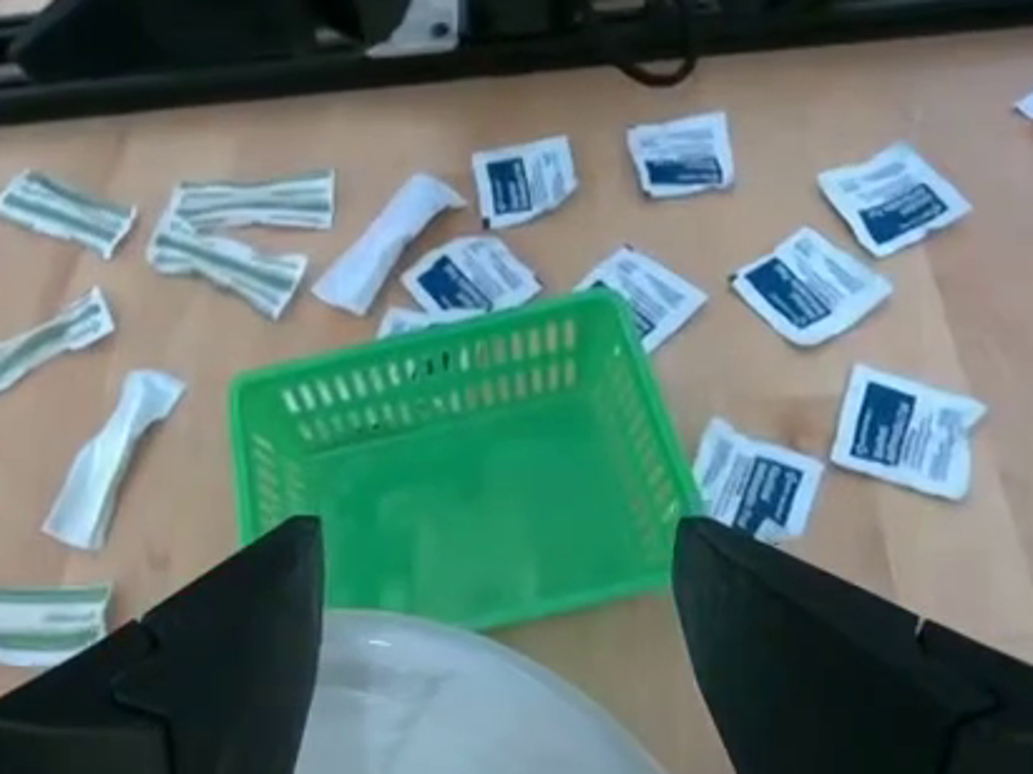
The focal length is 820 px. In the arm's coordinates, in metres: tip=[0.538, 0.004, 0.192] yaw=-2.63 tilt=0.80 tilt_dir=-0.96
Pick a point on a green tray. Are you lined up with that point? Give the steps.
Green tray: at (463, 456)
Spot straight below the gripper: (503, 700)
Offset right in the image ≈ -0.013 m
Offset up in the image ≈ 0.096 m
Image right, in the arm's axes = (cos(yaw), sin(yaw)) = (cos(-2.63), sin(-2.63)) = (-0.872, -0.490)
Image up, in the arm's axes = (-sin(yaw), cos(yaw)) = (0.490, -0.872)
Move = offset right × image right + offset up × image up = -0.013 × (-0.872, -0.490) + 0.096 × (0.490, -0.872) = (0.058, -0.077) m
New position = tip + move = (0.538, 0.004) + (0.058, -0.077) = (0.596, -0.073) m
Distance to move = √(0.058² + (-0.077)²) = 0.096 m
Lined up (within 0.02 m)? 0.096 ≥ 0.02, so no
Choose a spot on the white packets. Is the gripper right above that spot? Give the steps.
White packets: at (903, 428)
Spot straight below the gripper: (503, 700)
Offset right in the image ≈ 0.159 m
Offset up in the image ≈ 0.098 m
Image right, in the arm's axes = (cos(yaw), sin(yaw)) = (cos(-2.63), sin(-2.63)) = (-0.872, -0.490)
Image up, in the arm's axes = (-sin(yaw), cos(yaw)) = (0.490, -0.872)
Move = offset right × image right + offset up × image up = 0.159 × (-0.872, -0.490) + 0.098 × (0.490, -0.872) = (-0.091, -0.163) m
New position = tip + move = (0.538, 0.004) + (-0.091, -0.163) = (0.447, -0.159) m
Distance to move = √((-0.091)² + (-0.163)²) = 0.187 m
Lined up (within 0.02 m)? 0.187 ≥ 0.02, so no
